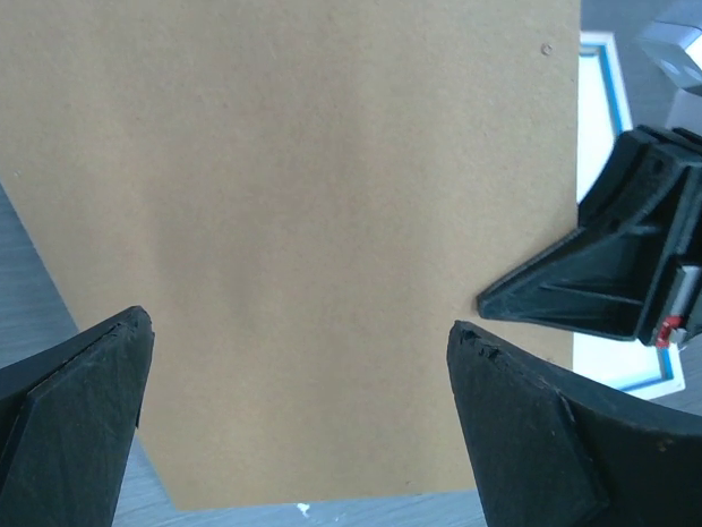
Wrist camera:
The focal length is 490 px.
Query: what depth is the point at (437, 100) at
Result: From the lens, the point at (437, 100) is about 9.2 inches away.
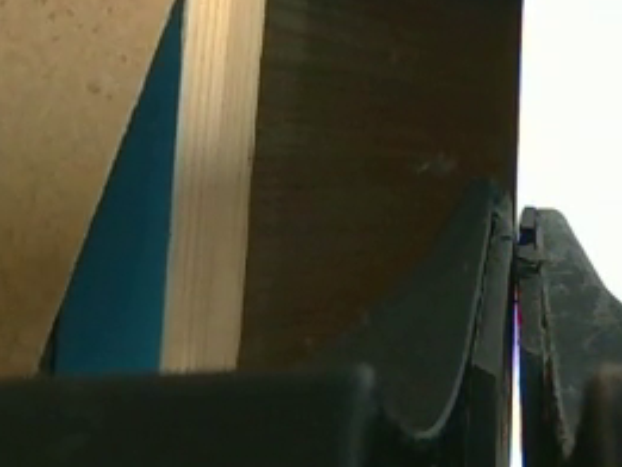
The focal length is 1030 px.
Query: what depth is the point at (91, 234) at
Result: From the lens, the point at (91, 234) is about 5.8 inches away.
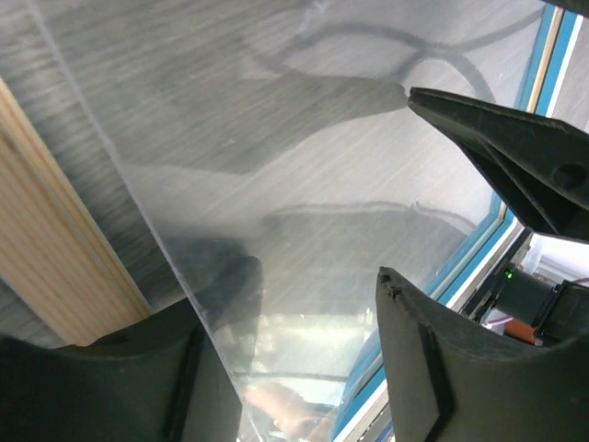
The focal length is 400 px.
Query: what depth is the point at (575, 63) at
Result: From the lens, the point at (575, 63) is about 14.6 inches away.
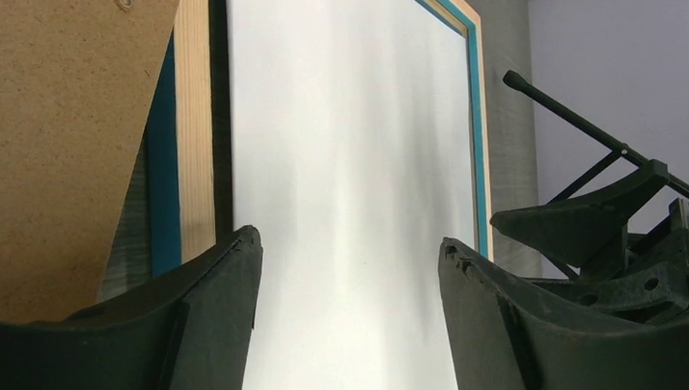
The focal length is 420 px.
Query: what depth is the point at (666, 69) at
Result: From the lens, the point at (666, 69) is about 23.8 inches away.
